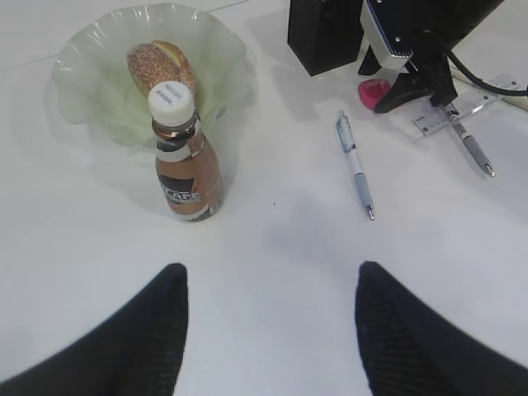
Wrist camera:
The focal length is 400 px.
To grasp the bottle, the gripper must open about 0.047 metres.
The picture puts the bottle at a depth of 0.346 metres.
